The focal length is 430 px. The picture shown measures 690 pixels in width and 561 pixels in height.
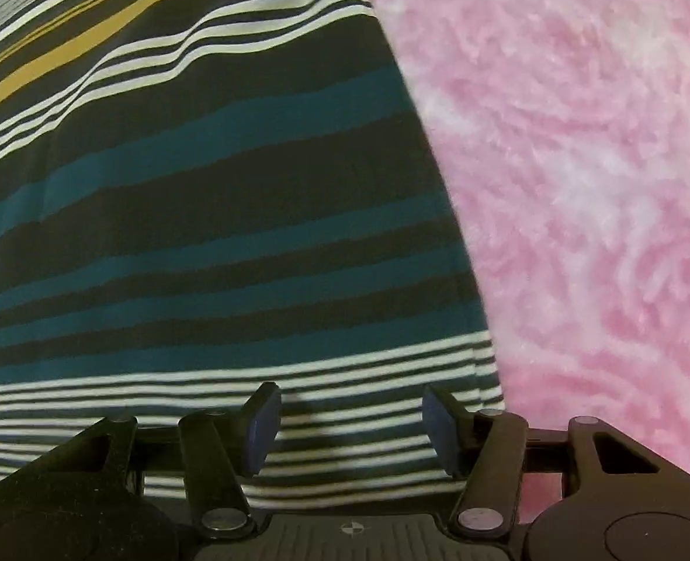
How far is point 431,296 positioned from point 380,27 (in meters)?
0.144

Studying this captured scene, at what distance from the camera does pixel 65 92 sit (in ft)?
0.790

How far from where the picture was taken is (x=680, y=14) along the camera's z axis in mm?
177

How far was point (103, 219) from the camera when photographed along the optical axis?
0.209 m

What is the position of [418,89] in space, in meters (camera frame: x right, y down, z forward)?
(0.037, -0.098, 0.205)

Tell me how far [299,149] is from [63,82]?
0.686 feet

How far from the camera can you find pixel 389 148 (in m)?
0.190

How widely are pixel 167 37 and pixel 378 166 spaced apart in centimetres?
16.7

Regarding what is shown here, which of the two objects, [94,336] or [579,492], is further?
[94,336]

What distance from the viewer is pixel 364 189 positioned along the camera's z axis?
188mm

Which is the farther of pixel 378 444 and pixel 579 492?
pixel 378 444

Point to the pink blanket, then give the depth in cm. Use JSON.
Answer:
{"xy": [645, 206], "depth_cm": 17.0}

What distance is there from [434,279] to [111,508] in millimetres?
149

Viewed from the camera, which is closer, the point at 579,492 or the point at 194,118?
the point at 579,492

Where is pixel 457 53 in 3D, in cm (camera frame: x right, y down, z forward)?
(5.9, -12.2, 20.4)

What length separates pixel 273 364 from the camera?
181mm

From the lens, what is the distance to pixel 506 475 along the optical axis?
6.8 cm

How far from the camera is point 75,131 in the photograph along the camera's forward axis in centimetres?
22.8
